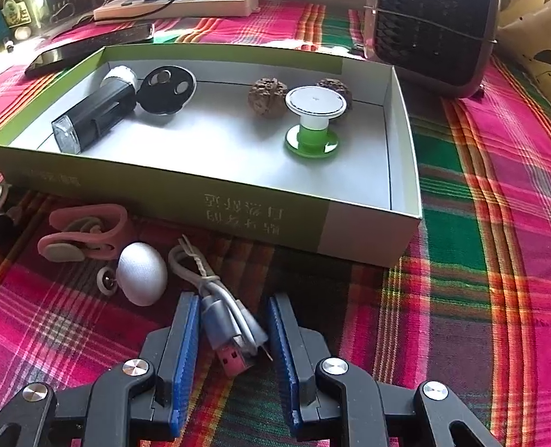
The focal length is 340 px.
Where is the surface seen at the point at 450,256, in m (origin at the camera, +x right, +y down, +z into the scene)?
(0.090, 0.017, 0.155)

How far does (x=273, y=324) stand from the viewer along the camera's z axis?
0.344 ft

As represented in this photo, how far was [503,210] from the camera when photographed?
176mm

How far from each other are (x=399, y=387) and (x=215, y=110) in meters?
0.20

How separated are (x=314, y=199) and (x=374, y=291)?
0.05 meters

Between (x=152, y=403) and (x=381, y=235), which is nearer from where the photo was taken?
(x=152, y=403)

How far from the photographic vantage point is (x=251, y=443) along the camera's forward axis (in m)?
0.10

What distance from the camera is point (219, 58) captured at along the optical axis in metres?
0.23

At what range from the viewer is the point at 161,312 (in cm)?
13.0

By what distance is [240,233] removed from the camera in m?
0.15

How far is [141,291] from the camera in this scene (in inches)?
4.70

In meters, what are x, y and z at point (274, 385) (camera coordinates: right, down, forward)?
(0.001, 0.060, 0.115)

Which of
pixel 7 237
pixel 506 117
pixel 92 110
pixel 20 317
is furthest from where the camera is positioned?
pixel 506 117

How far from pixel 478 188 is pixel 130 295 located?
20.6cm

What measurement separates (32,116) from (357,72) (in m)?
0.23

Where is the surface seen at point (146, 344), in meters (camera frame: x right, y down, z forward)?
(-0.036, 0.035, 0.086)

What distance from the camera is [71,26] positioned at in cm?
44.0

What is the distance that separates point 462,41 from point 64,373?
337 mm

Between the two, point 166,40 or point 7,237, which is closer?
point 7,237

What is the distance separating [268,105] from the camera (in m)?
0.20

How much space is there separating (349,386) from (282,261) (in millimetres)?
80

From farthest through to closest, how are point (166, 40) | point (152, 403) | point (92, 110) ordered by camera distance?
point (166, 40) > point (92, 110) > point (152, 403)

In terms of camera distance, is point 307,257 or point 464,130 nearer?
point 307,257
